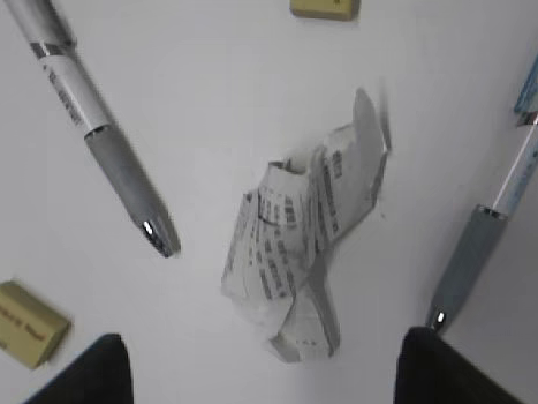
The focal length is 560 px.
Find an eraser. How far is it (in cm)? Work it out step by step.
Position in the image: (16, 320)
Edges: (2, 349), (38, 299)
Apparent span = √((38 − 2)² + (349 − 299)²) = 62 px
Real span ≈ 2.4 cm
Distance from the camera = focal length × real span / apparent span = 560 × 2.4 / 62 = 21.7 cm
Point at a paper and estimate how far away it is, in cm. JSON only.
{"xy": [295, 216], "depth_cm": 17.5}
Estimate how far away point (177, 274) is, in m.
0.225
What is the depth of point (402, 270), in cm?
21.1
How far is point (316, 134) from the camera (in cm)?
20.9
